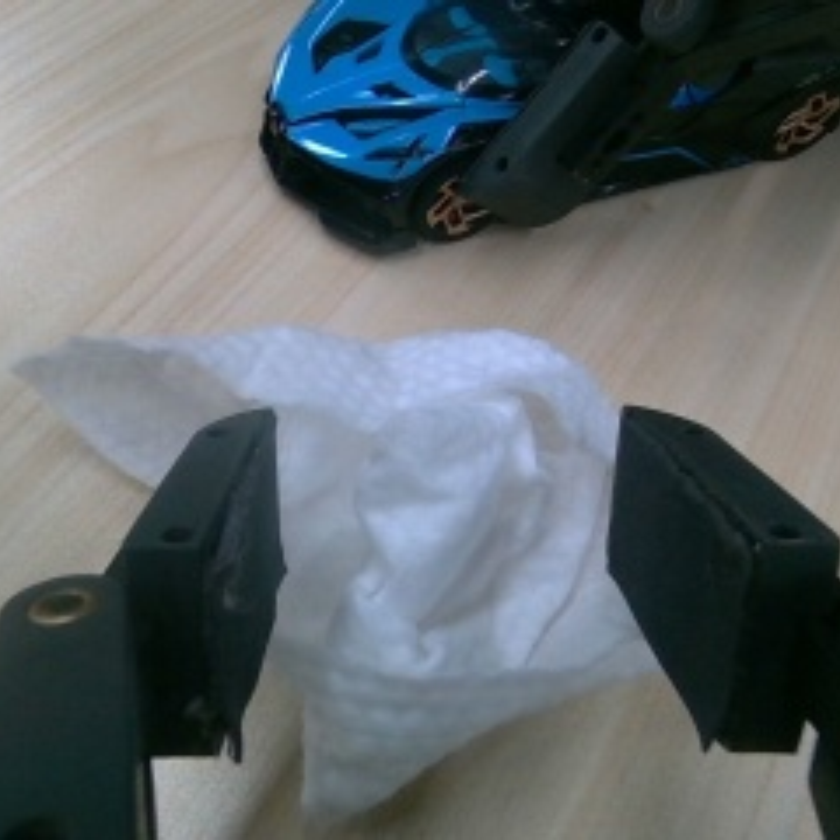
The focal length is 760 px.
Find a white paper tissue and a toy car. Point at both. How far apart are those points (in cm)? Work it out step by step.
White paper tissue: pixel (502, 610), depth ~ 9.8 cm
Toy car: pixel (470, 113), depth ~ 15.6 cm
Difference in the image plane ~ 8.8 cm
Depth difference = 15.6 - 9.8 = 5.8 cm
Distance = sqrt(difference in the image plane**2 + depth difference**2) = sqrt(8.8**2 + 5.8**2) = 10.5 cm
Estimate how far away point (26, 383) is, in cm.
14.4
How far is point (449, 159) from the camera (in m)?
0.154
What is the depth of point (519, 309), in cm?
16.0
